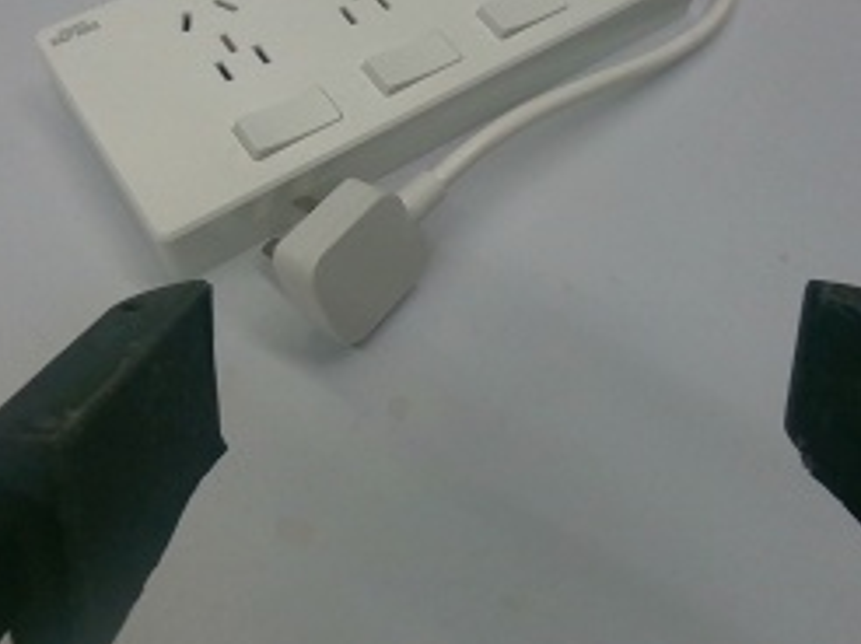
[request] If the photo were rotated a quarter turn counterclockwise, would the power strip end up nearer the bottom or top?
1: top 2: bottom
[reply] 2
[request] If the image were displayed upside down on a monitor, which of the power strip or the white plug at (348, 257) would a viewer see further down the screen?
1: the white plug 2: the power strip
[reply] 2
